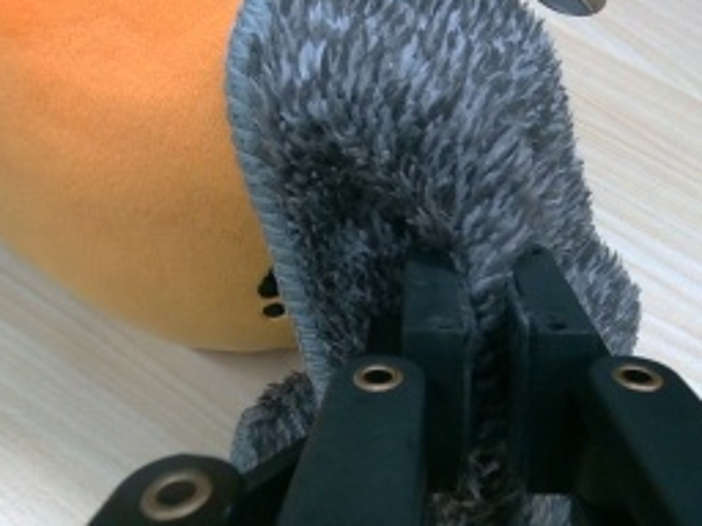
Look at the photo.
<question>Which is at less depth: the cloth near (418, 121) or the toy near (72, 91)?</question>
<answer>cloth</answer>
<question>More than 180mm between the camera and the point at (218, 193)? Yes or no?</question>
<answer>No</answer>
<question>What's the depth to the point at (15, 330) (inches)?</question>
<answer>8.2</answer>
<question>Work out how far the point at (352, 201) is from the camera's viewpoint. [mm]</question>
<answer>88</answer>
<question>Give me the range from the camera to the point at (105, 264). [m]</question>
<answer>0.145</answer>
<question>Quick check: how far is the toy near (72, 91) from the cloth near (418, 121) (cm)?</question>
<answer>7.9</answer>
